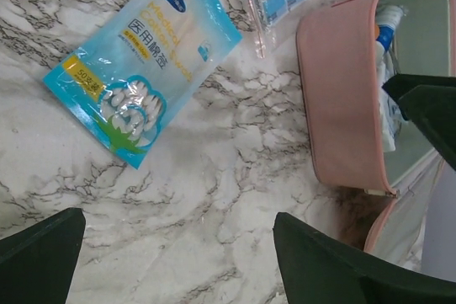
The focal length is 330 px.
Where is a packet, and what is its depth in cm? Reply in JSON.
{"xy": [125, 82], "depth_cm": 25.0}
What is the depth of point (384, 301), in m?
0.07
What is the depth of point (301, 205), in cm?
42.3
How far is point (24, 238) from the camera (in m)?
0.10
